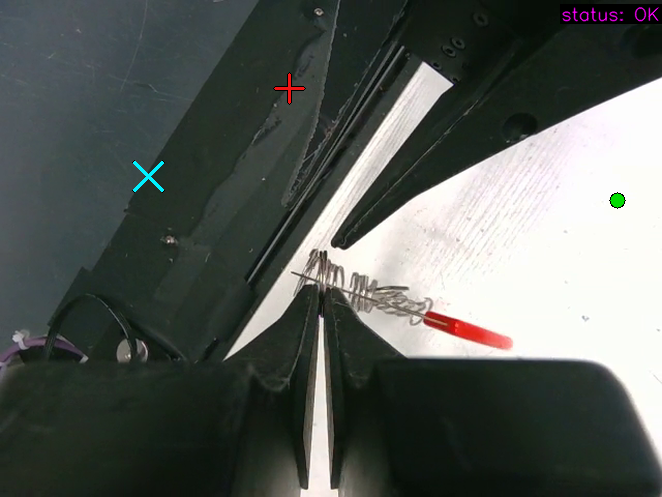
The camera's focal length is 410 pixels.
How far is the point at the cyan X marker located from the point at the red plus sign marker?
About 153 mm.
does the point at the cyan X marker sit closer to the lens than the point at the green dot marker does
no
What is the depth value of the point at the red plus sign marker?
It's roughly 362 mm from the lens.
